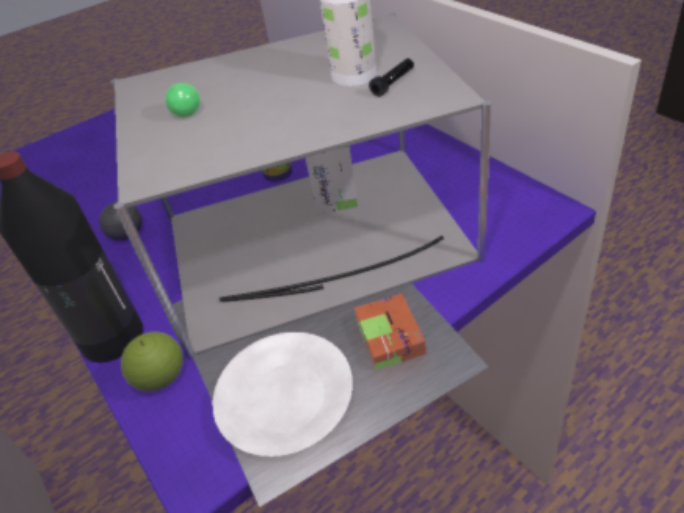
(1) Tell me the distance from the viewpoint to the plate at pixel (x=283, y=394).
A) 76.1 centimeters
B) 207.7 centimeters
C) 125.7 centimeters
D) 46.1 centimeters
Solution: A) 76.1 centimeters
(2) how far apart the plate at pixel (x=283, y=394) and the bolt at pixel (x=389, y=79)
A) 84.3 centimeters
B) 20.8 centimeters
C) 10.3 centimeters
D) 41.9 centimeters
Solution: D) 41.9 centimeters
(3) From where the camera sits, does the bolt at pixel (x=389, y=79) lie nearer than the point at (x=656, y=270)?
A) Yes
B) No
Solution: A) Yes
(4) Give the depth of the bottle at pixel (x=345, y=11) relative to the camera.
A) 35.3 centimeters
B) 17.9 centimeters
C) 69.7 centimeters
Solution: C) 69.7 centimeters
